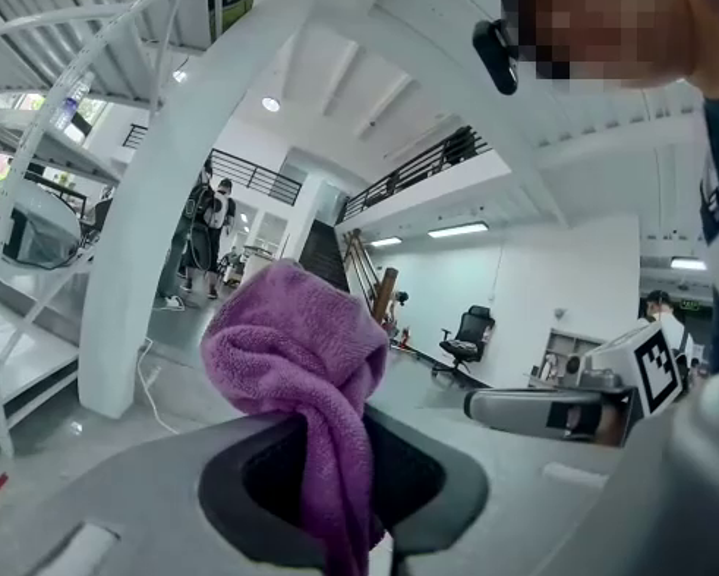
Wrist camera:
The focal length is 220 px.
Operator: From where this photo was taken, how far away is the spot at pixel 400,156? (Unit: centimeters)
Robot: 682.1 cm
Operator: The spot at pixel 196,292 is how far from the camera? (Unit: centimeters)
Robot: 253.2 cm
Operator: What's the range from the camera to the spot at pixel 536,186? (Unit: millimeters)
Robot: 2036 mm
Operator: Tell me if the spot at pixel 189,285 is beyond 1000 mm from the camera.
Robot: yes
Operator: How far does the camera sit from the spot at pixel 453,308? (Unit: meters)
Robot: 3.701 m
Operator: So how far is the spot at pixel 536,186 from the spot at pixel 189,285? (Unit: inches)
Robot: 170.5 in
